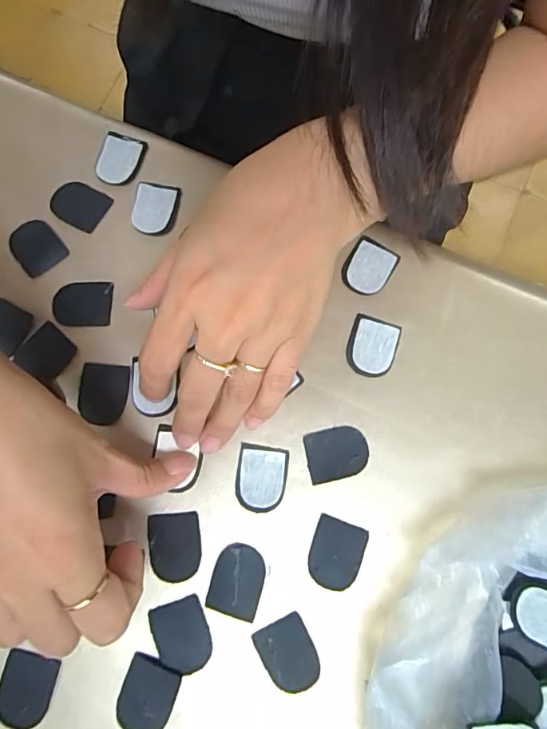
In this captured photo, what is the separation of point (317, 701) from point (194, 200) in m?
0.29

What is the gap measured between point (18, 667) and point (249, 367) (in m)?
0.19

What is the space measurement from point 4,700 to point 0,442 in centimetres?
15.6

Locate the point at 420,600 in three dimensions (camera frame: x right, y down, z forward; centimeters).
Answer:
(7.0, 11.2, 22.5)

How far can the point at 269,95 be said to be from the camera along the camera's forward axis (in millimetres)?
357

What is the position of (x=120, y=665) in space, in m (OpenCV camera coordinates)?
(-0.077, 0.152, 0.249)

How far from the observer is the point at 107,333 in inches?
11.05

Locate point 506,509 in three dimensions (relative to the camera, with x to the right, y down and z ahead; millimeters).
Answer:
(120, 74, 240)

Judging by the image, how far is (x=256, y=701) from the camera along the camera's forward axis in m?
0.24

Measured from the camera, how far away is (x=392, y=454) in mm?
260

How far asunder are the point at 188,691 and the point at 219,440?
0.12 m

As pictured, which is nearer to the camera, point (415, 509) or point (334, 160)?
point (334, 160)

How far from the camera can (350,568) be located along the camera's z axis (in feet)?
0.82

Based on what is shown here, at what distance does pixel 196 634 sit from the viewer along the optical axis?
25.0 centimetres

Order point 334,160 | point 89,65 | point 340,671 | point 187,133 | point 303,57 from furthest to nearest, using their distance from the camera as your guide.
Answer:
point 89,65, point 187,133, point 303,57, point 340,671, point 334,160

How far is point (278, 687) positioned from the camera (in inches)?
9.57

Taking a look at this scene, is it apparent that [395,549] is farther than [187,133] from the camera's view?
No

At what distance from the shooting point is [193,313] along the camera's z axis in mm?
211

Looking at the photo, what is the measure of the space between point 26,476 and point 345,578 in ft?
0.53

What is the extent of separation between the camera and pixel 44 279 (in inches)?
11.23

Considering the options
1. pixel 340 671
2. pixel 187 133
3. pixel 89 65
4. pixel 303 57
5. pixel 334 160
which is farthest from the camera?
pixel 89 65

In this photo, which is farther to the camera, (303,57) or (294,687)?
(303,57)

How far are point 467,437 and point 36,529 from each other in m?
0.21
